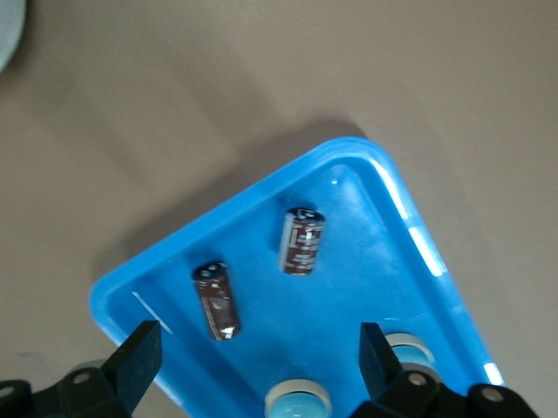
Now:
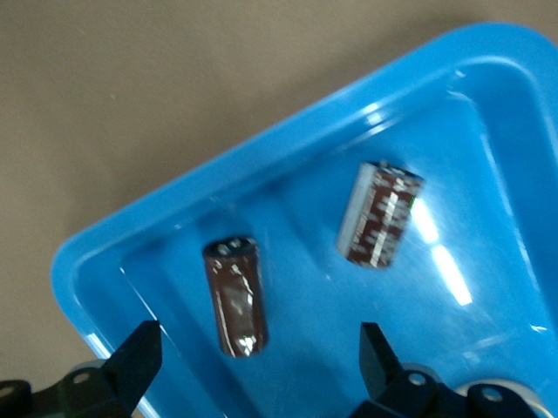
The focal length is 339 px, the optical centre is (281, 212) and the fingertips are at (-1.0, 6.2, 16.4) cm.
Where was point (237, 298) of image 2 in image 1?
[218, 303]
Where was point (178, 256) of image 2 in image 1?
[173, 279]
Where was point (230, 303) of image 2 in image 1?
[214, 307]
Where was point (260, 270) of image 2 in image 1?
[231, 283]
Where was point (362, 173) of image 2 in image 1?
[286, 219]
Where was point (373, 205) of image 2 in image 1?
[296, 239]
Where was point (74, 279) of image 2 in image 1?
[104, 306]
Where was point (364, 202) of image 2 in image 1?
[289, 238]
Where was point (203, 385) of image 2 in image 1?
[200, 363]
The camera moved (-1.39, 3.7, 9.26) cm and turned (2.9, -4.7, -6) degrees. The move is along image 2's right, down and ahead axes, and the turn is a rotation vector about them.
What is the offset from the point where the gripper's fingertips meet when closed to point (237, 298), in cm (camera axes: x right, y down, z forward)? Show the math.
Same point in image 1: (218, 303)
Lens distortion: small, but the shift is too small to rely on once the turn is undone
Estimated depth ≈ 17.5 cm
Right of the camera = (x − centre x) × depth / focal length = (237 − 281) × 17.5 / 339 = -2.3 cm
Down from the camera = (y − centre y) × depth / focal length = (298 − 212) × 17.5 / 339 = 4.4 cm
From the fingertips = (right, down, depth) − fingertips = (-2.3, 4.4, 17.5) − (-1.0, 6.2, 16.4) = (-1.3, -1.8, 1.1) cm
Between the fingers? maybe
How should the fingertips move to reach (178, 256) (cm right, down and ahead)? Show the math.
Same point in image 1: (173, 279)
Lens distortion: small
With the camera's turn undone = (173, 279) rotated by (-2.9, 4.7, 6) degrees = (195, 285)
Disparity in y = 285 − 256 = 29 px
Pixels from centre = 285 − 212 = 73 px
Depth = (focal length × move down − pixels from centre × move ahead) / disparity = (339 × 3.7 − 73 × 9.26) / 29 = (1254.3 − 675.98) / 29 = 578.32 / 29 = 19.9 cm
Right of the camera = (x − centre x) × depth / focal length = (178 − 281) × 19.9 / 339 = -6.0 cm
Down from the camera = (y − centre y) × depth / focal length = (256 − 212) × 19.9 / 339 = 2.6 cm
From the fingertips = (right, down, depth) − fingertips = (-6.0, 2.6, 19.9) − (-1.0, 6.2, 16.4) = (-5.0, -3.6, 3.5) cm
Between the fingers? no
